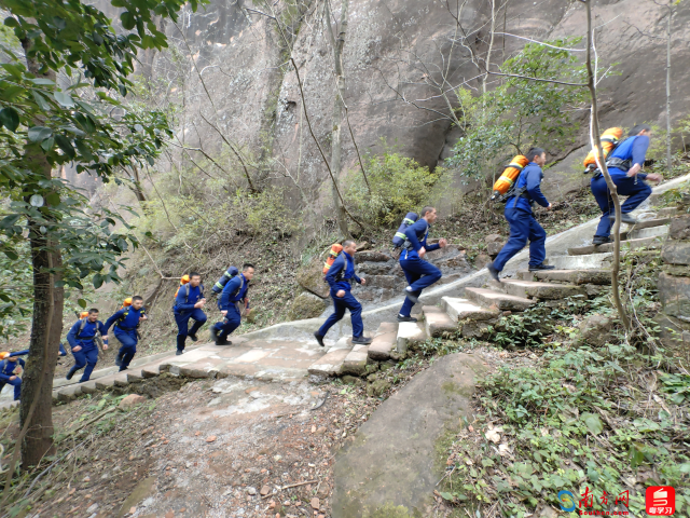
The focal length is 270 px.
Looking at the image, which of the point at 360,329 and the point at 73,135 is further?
the point at 360,329

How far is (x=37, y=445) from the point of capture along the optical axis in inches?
124

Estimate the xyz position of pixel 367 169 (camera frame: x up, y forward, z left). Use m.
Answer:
(2.62, 7.84, -0.65)

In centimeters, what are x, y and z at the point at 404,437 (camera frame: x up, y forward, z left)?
(-144, 216, -48)

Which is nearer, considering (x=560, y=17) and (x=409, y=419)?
(x=409, y=419)

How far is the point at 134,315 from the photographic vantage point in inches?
242

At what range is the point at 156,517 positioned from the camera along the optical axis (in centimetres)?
199

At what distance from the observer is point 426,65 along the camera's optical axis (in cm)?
939

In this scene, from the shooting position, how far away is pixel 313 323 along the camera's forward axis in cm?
630

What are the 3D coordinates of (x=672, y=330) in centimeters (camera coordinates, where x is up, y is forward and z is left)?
(-54, 199, -245)

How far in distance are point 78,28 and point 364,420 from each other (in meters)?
3.69

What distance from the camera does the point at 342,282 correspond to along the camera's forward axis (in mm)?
4539

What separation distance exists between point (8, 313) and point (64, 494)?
176 centimetres

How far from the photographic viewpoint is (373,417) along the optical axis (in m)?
2.48

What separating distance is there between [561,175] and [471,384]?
7.51 metres

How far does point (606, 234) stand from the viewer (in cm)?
381

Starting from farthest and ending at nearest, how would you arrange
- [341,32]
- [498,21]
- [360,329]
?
[498,21] > [341,32] > [360,329]

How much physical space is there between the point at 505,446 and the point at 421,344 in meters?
1.43

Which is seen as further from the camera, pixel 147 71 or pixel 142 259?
pixel 147 71

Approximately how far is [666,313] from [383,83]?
1059 centimetres

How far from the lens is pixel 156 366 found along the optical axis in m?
4.77

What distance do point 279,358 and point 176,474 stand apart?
7.94 ft

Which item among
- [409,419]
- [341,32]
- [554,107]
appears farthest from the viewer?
[341,32]
